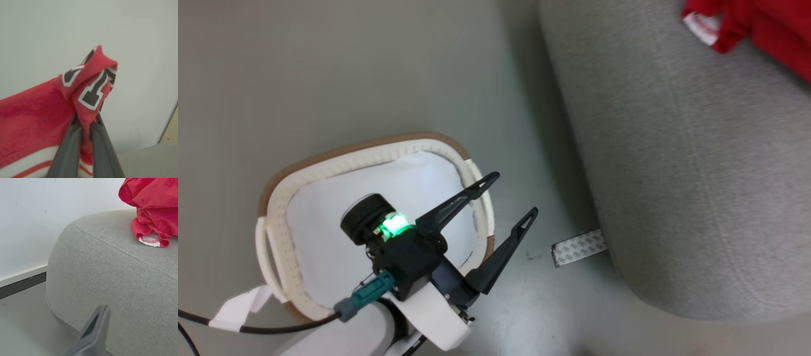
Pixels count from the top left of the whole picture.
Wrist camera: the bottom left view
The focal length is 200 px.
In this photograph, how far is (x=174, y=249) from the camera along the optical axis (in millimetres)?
367

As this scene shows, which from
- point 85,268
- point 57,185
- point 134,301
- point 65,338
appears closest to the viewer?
point 134,301

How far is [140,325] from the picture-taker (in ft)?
1.130

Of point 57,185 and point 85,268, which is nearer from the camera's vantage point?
point 85,268

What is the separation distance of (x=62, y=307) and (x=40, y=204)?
32.6 centimetres

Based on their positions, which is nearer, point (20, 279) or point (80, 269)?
point (80, 269)

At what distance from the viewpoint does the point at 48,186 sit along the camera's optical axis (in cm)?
63.8

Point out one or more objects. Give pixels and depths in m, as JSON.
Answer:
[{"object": "grey seat", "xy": [177, 294], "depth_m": 0.308}]

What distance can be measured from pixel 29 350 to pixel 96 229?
34.9 cm

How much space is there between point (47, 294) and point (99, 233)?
0.202 metres

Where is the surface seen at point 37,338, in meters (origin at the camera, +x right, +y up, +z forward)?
(-0.137, -0.194, 0.565)

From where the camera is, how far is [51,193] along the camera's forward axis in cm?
65.5

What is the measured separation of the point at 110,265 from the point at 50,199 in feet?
1.237

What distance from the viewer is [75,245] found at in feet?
1.392

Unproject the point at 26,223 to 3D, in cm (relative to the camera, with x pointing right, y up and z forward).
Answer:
(-16.8, 11.8, 64.4)

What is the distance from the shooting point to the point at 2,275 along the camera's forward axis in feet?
2.149

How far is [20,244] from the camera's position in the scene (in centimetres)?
65.7

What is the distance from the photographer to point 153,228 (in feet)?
1.261
